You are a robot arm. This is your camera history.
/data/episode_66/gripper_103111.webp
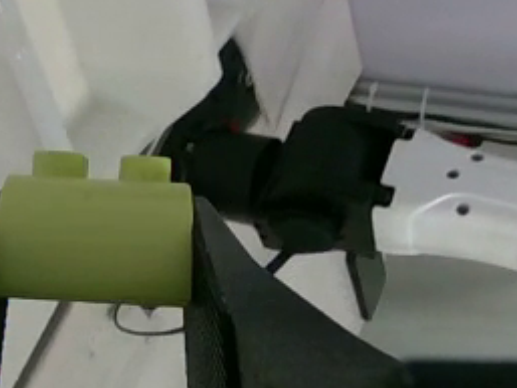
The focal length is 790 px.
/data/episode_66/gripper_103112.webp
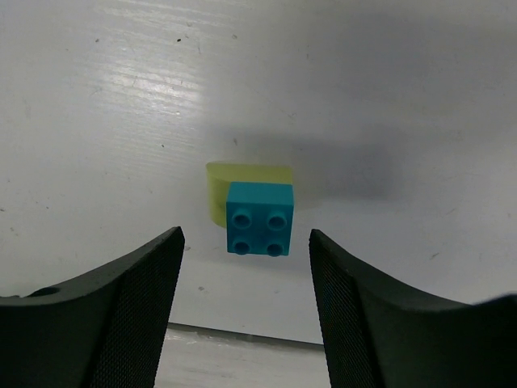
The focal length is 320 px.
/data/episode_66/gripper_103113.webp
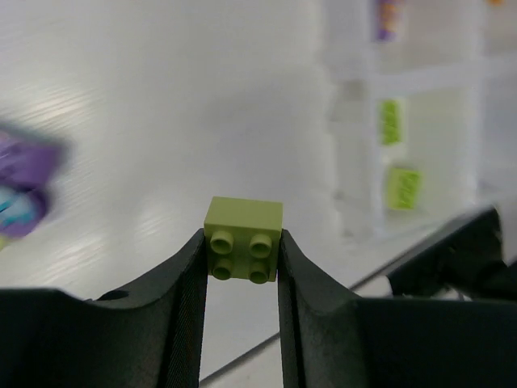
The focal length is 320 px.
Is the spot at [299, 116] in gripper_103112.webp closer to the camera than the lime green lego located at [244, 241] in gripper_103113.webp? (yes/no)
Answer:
no
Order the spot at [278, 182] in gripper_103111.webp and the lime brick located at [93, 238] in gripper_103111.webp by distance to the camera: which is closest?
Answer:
lime brick located at [93, 238] in gripper_103111.webp
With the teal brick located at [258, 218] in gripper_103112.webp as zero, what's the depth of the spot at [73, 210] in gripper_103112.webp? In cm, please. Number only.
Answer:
5.2
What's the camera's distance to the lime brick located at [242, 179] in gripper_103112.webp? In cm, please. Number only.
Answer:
16.1
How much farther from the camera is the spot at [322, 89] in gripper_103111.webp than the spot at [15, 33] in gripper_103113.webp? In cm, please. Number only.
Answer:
53.6
